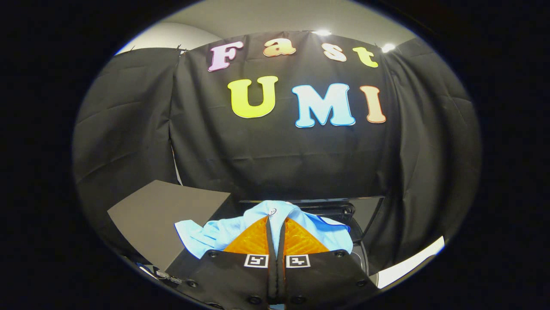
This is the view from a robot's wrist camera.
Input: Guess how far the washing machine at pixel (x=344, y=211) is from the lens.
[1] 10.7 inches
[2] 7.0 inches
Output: 1
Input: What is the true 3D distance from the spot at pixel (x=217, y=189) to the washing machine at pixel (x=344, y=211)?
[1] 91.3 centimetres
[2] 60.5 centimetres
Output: 1
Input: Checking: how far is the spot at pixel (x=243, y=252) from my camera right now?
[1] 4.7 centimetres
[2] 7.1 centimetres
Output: 2
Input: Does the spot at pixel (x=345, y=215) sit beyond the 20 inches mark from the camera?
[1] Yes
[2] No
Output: 2
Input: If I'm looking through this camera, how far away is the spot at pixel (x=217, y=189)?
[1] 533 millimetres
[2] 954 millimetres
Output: 2
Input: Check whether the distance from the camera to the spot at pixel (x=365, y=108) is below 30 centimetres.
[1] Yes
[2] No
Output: 2
